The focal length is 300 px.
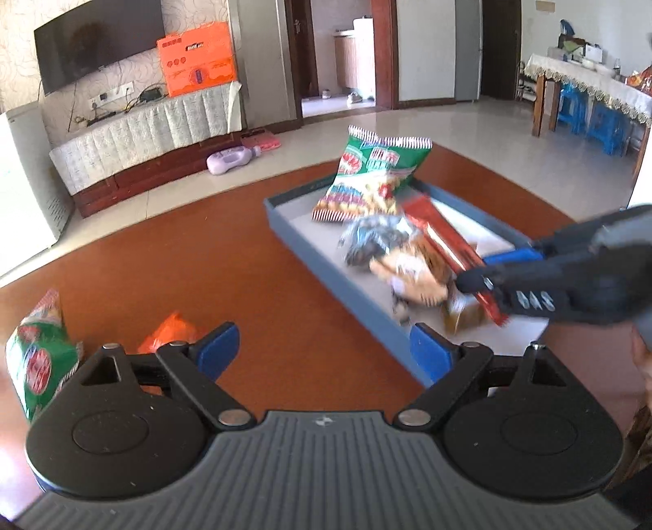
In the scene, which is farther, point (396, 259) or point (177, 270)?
point (177, 270)

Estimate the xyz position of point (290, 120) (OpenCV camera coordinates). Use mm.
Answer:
(-266, -1007, 2121)

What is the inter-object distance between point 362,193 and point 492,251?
5.94 inches

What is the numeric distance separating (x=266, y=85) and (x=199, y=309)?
2066 millimetres

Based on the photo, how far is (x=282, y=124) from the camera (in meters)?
2.107

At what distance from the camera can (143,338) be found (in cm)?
24.7

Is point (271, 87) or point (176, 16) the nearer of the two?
point (176, 16)

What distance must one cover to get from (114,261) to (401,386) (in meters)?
0.383

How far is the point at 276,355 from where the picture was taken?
0.231 metres

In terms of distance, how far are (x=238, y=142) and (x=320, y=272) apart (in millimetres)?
1686

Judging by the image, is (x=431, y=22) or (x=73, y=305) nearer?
(x=73, y=305)

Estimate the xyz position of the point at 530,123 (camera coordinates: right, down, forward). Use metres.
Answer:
(2.032, -1.294, 2.283)

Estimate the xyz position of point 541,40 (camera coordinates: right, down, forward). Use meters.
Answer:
(2.705, -2.671, 2.304)

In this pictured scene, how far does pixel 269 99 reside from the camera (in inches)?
77.31

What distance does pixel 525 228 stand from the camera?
33.0cm

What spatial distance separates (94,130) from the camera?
1.227 metres

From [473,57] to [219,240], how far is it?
338.8 centimetres

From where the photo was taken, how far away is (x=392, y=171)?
0.313 m

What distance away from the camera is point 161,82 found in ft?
5.172

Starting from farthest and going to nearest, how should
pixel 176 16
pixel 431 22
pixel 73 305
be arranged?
pixel 431 22, pixel 176 16, pixel 73 305

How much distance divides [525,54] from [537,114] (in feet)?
6.386

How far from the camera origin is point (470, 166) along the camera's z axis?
475mm

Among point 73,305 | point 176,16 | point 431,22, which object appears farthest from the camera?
point 431,22
